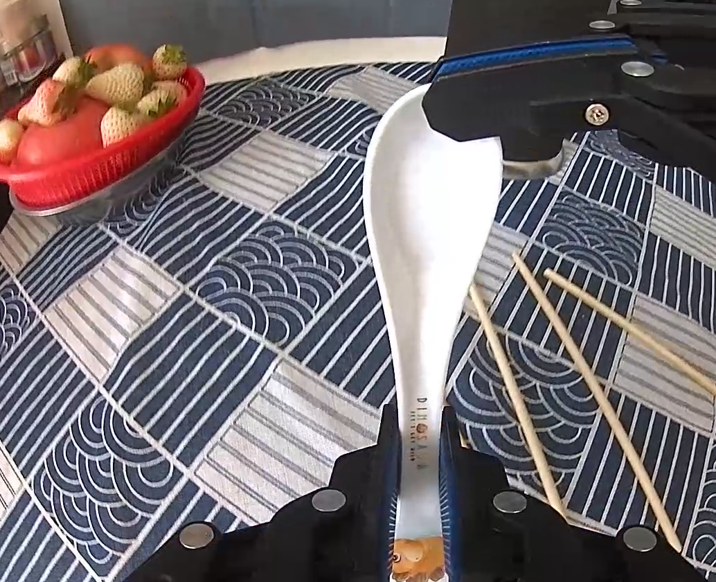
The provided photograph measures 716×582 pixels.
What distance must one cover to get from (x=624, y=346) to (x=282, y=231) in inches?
8.45

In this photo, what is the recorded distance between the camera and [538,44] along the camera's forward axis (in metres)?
0.08

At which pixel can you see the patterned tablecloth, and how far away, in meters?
(154, 348), 0.209 meters

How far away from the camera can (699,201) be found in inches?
11.54

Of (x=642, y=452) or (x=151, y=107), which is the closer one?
(x=642, y=452)

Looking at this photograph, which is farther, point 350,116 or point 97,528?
point 350,116

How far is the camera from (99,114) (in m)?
0.22

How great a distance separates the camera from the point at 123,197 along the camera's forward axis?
0.854 ft

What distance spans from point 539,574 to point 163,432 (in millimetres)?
179

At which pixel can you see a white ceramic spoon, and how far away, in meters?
[431, 223], 0.103 meters

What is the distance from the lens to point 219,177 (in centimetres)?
29.4

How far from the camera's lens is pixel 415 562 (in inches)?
3.96

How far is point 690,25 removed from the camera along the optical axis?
0.227 feet

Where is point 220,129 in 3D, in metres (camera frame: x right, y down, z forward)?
(-0.121, -0.137, 0.336)

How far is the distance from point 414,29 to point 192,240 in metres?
0.39

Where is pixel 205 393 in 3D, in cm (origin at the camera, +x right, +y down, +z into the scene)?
(-7.6, 4.8, 19.5)

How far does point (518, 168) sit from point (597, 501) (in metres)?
0.23

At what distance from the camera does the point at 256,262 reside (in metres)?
0.24

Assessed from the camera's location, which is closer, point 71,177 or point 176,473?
point 176,473
